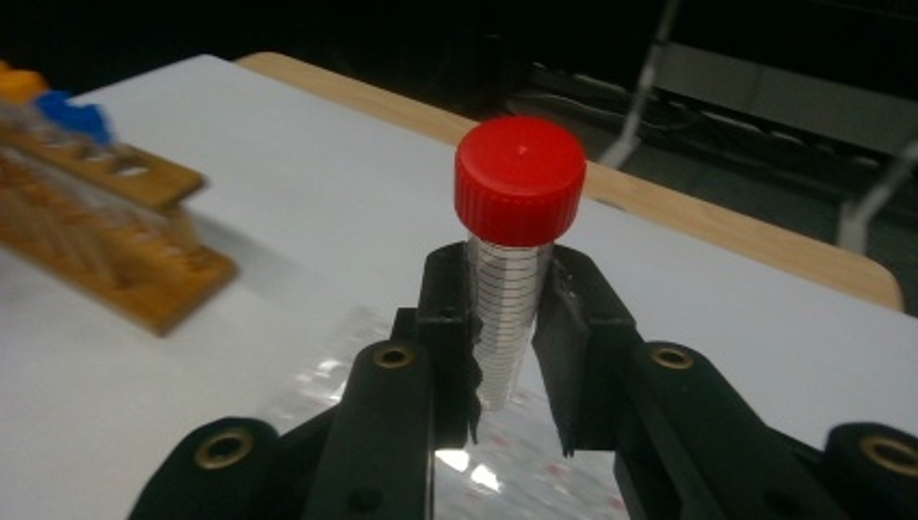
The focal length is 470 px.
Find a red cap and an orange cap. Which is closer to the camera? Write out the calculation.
Red cap: at (520, 161), depth ≈ 5.9 cm
Orange cap: at (24, 83), depth ≈ 26.9 cm
Comparison: 5.9 < 26.9
Answer: red cap
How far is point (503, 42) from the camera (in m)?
1.618
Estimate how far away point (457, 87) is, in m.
1.601
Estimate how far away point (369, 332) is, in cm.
31.1
